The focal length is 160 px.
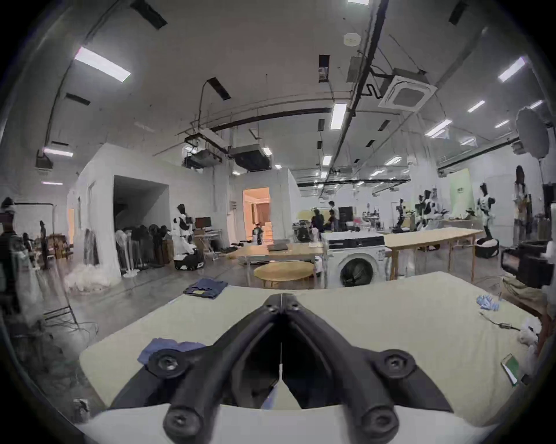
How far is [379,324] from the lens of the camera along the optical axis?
558 mm

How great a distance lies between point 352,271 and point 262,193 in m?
5.829

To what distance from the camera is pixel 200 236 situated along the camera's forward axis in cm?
441.8

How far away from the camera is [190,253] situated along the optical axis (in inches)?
135.13

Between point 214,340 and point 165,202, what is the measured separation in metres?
5.028

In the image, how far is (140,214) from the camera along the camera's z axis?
4.541 meters

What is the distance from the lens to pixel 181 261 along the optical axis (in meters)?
3.227

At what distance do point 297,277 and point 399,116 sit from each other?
7744 millimetres

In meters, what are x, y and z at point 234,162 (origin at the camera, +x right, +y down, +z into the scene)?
(-1.931, -2.629, 6.748)

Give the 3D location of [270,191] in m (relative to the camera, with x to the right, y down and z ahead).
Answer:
(-0.310, -1.254, 6.557)

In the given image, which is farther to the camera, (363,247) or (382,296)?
(363,247)

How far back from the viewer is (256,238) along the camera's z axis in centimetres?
366.7

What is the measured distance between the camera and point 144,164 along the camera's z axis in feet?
10.844

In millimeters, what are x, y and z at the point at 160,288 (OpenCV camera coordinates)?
(-2090, 1180, 2301)

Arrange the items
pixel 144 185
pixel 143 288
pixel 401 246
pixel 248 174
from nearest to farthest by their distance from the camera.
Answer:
pixel 401 246 → pixel 143 288 → pixel 144 185 → pixel 248 174

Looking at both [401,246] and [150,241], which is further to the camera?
[150,241]

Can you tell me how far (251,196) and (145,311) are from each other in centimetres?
599.2

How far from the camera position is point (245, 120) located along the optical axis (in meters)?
3.650

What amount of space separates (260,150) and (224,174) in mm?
1854

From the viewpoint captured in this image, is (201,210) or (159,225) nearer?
(159,225)

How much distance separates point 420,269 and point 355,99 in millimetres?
3766

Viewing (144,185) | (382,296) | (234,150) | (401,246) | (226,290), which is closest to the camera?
(382,296)

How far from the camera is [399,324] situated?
50.2 cm
